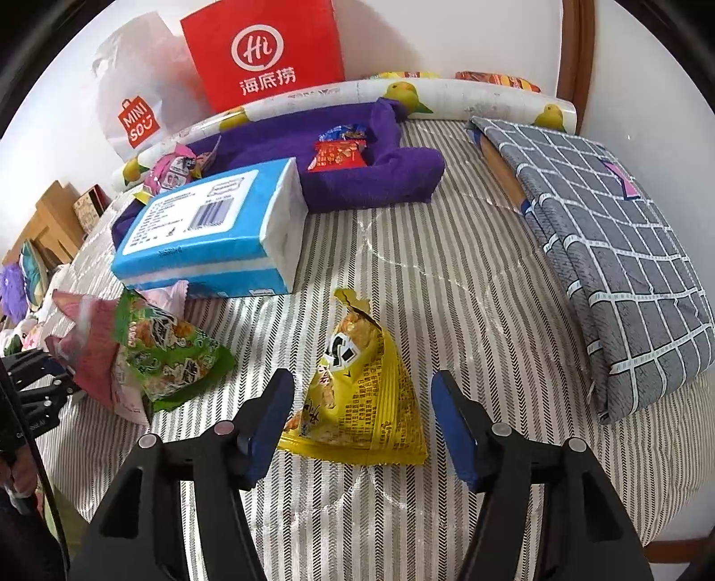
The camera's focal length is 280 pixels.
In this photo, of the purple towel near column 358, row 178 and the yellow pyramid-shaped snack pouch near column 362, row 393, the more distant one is the purple towel.
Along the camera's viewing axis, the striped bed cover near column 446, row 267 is 18.1 centimetres out.
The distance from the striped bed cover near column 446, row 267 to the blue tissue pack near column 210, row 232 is 15.3 centimetres.
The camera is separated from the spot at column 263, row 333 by 16.7 centimetres.
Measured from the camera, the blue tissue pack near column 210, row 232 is 14.0 centimetres away.
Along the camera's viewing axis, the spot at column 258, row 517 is 10.6 centimetres out.
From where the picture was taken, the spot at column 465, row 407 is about 8.4 centimetres away.
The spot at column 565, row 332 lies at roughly 14.3 centimetres from the camera.
